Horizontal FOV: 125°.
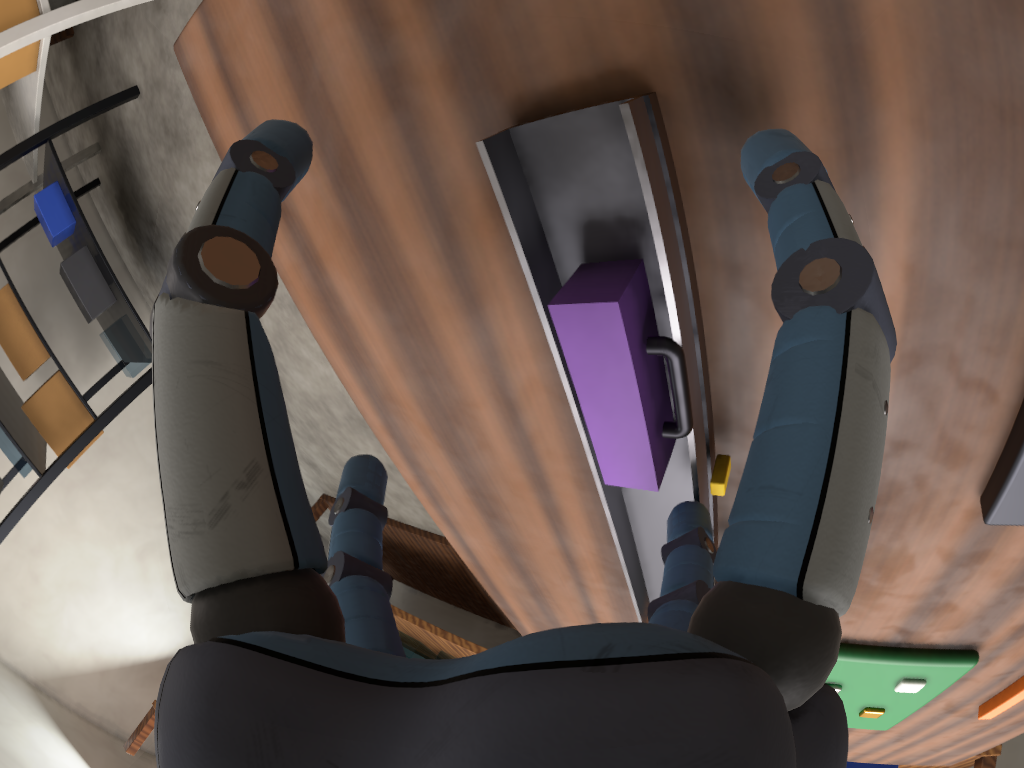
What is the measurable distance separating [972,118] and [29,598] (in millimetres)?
4369

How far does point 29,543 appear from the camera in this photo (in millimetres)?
1928

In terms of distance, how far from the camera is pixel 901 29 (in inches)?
2.55

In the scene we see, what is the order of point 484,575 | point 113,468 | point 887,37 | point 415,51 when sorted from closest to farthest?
point 887,37
point 415,51
point 484,575
point 113,468

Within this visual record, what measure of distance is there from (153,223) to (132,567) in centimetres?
262.4

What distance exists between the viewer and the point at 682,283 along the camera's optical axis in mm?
136

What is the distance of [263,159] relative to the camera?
0.258 feet

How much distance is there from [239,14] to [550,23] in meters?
0.161

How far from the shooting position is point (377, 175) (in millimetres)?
181

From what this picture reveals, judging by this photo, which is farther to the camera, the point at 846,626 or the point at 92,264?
the point at 92,264

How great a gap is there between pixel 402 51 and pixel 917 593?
0.362 metres

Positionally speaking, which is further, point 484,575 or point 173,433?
point 484,575

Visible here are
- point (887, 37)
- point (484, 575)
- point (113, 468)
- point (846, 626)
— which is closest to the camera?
point (887, 37)

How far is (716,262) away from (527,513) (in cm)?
21.5

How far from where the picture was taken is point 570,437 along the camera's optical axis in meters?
0.232

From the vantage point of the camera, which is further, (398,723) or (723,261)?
(723,261)

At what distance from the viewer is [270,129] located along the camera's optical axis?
0.086 metres

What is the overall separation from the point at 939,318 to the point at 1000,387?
42 millimetres

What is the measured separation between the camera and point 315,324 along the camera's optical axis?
0.281 m

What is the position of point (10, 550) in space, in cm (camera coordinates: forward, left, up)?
(178.4, 354.0, -117.5)

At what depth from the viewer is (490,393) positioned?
9.44 inches

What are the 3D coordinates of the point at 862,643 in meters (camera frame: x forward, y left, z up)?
(0.227, -0.244, -0.181)

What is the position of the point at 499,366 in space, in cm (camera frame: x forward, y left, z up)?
(22.3, 0.6, 0.8)
